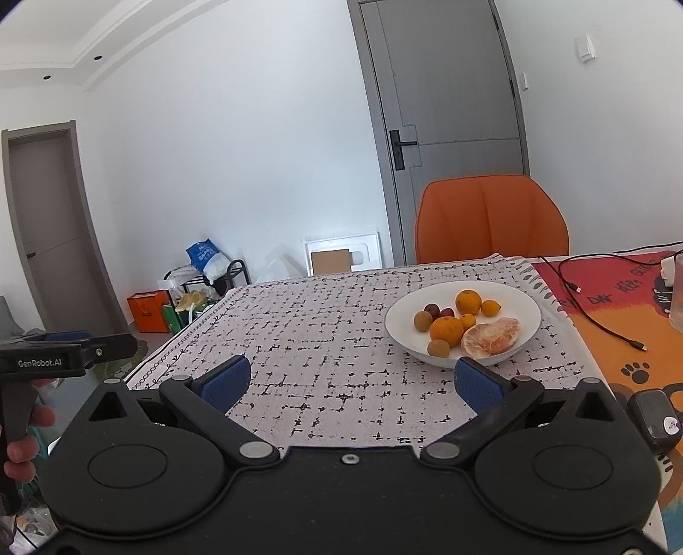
what is distance of the spot at (175, 226) to the camera
(in metres) A rough figure will do. Tell me briefly.
Answer:
Roughly 2.1 m.
Tell which is farther away: the spot at (476, 165) or the spot at (187, 296). Tell me briefly.
Answer:
The spot at (187, 296) lies farther out.
Tell me: the spot at (544, 94) or the spot at (399, 396), which is nearer the camera? Tell me briefly.
Answer:
The spot at (399, 396), I think.
Is the spot at (327, 299) or is the spot at (164, 68) the farther one from the camera? Tell me briefly.
Answer:
It's the spot at (164, 68).
what is distance between the spot at (327, 299) and the spot at (476, 165)
(in metres) A rough figure will do. Tell me briefly.
Answer:
Estimated: 1.5 m.
